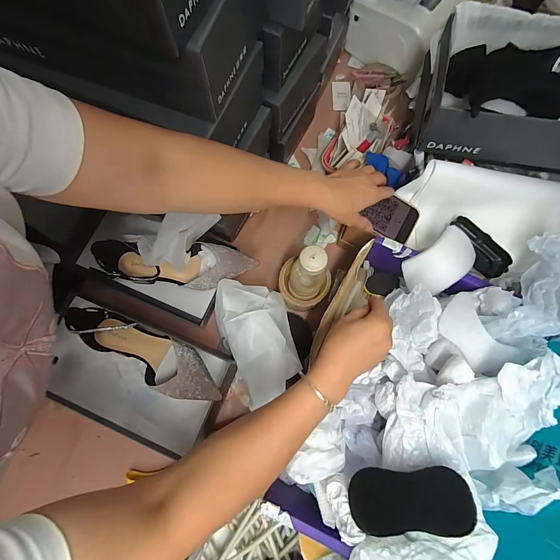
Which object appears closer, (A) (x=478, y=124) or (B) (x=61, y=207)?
(A) (x=478, y=124)

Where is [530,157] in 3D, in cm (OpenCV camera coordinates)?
(36.7, -17.9, 45.9)

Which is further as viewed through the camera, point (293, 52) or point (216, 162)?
point (293, 52)

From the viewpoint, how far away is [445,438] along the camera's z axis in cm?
38.2

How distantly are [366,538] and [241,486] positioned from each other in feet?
0.555

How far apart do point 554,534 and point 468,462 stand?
0.305 feet

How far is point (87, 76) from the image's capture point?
35.7 cm

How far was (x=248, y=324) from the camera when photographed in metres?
0.495

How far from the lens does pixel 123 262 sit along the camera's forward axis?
0.550 meters

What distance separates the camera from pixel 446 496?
0.337 meters

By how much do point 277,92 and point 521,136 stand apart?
1.149 feet

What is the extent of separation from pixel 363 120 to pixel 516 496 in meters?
0.601

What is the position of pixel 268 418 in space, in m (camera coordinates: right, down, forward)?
(-0.012, 0.143, 0.324)

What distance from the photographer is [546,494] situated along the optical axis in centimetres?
32.0

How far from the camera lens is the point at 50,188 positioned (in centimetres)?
24.0

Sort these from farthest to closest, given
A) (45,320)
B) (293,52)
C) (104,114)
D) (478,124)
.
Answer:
(293,52)
(478,124)
(45,320)
(104,114)

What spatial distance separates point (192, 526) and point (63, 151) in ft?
1.052

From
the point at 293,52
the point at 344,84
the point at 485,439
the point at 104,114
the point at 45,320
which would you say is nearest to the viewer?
the point at 104,114

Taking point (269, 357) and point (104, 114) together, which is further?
point (269, 357)

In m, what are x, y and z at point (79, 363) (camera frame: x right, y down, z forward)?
(-0.366, 0.151, 0.570)

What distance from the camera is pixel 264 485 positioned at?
29.4cm

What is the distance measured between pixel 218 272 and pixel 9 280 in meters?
0.310

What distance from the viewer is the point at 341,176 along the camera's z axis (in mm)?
450
